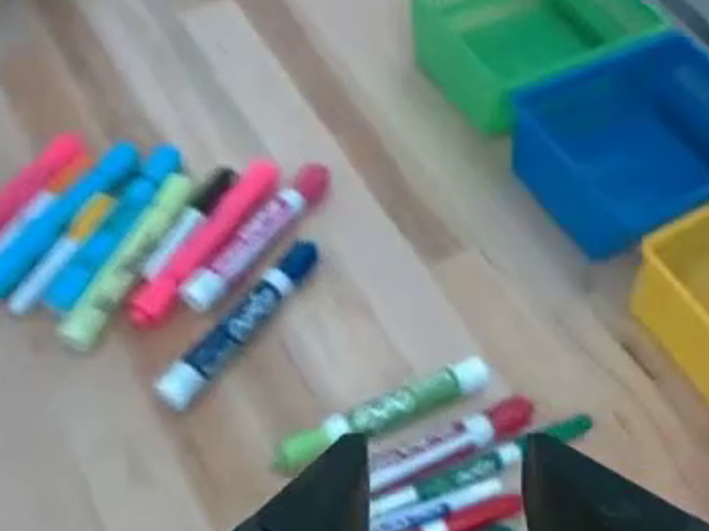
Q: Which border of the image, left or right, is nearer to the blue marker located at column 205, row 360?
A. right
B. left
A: B
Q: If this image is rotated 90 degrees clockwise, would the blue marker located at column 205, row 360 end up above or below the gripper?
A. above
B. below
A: A
